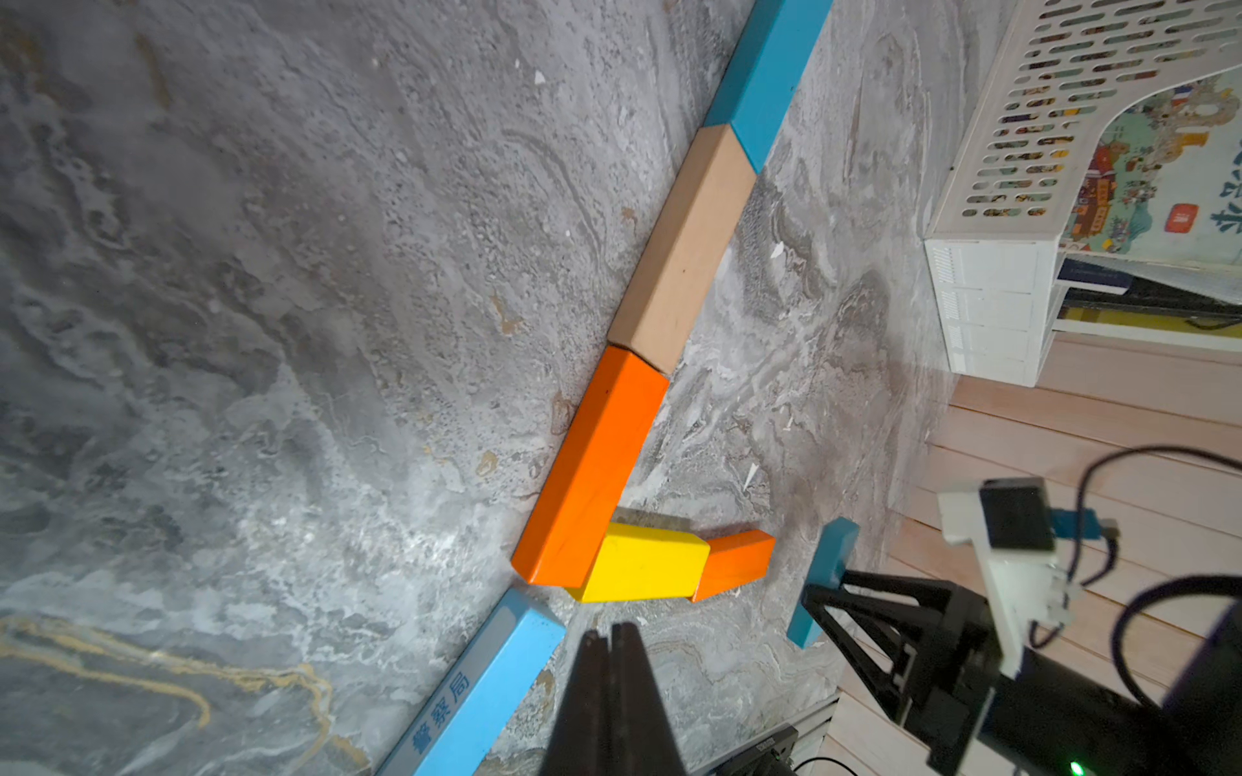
Edge to edge, how wide is the orange body block @ (566, 526)? Roughly is fine.
roughly 3cm
Which is at a greater distance from the camera, the light blue leg block @ (446, 742) or the yellow body block @ (649, 561)?
I'd go with the yellow body block.
